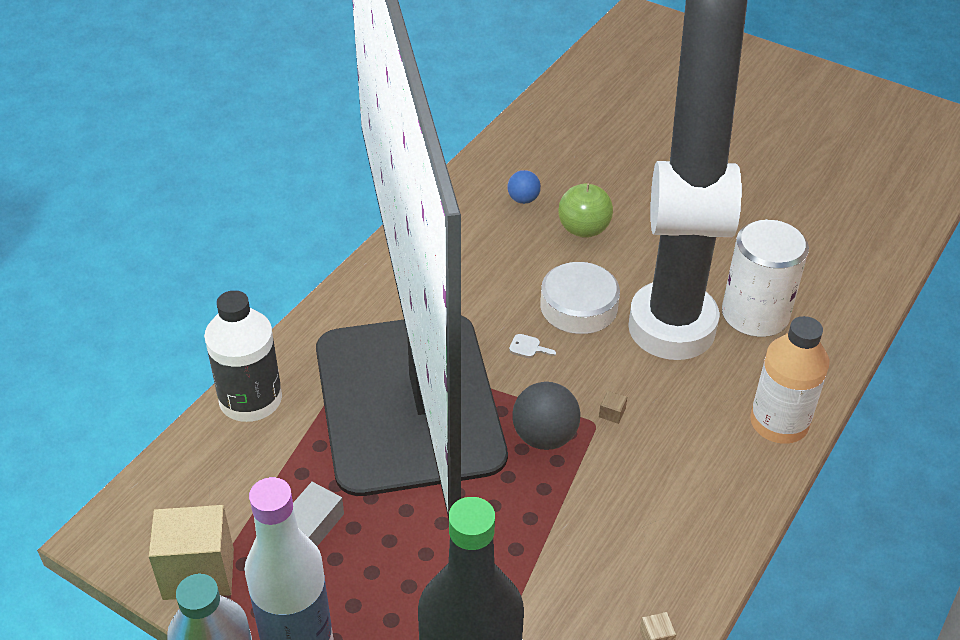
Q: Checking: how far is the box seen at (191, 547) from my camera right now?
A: The camera is 104.8 cm from the box seen at (191, 547).
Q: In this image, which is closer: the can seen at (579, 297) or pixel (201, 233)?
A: The can seen at (579, 297) sits closer.
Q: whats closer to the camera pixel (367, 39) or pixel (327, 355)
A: Pixel (367, 39) is nearer the lens.
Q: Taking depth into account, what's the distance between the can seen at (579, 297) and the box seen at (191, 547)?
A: roughly 49.4 cm
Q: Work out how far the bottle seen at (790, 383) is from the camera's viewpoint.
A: It's roughly 116.3 cm from the lens.
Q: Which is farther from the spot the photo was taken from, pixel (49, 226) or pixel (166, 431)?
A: Pixel (49, 226) is further.
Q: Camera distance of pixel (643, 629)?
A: 106.3 cm, roughly.
